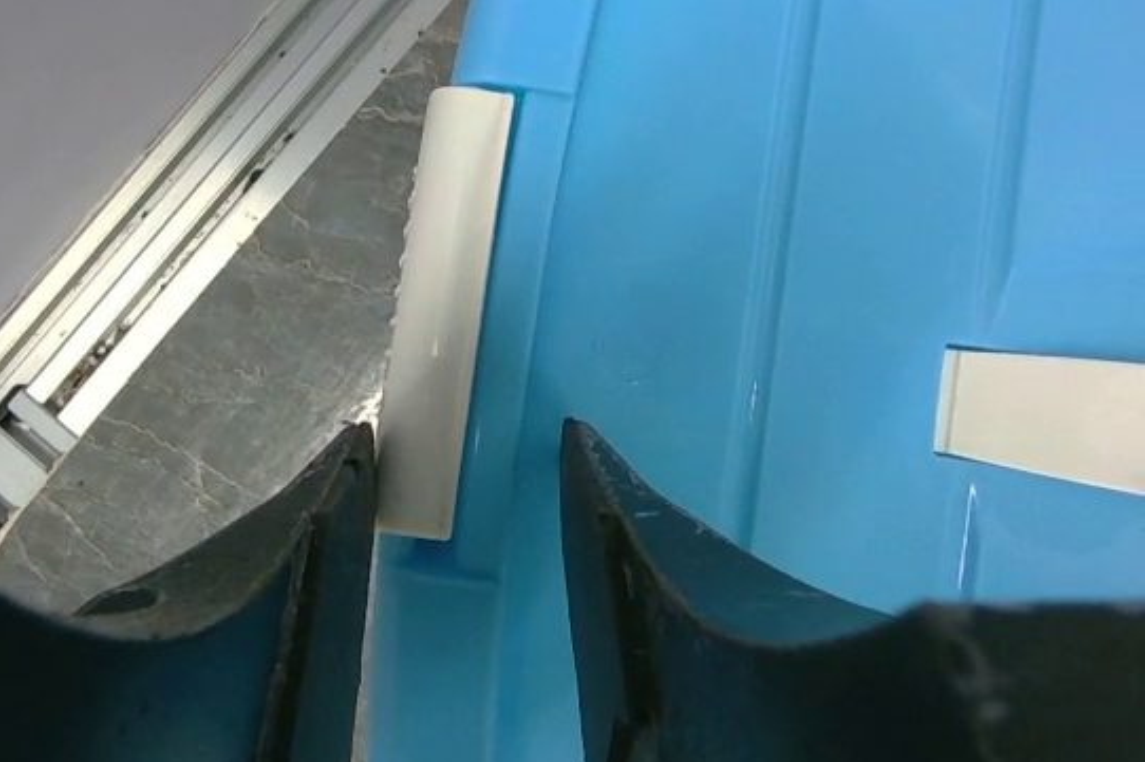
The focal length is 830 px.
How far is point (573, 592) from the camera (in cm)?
12.5
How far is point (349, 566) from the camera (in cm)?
10.8
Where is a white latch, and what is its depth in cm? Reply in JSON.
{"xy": [444, 313], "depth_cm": 14.9}
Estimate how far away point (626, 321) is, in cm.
16.4
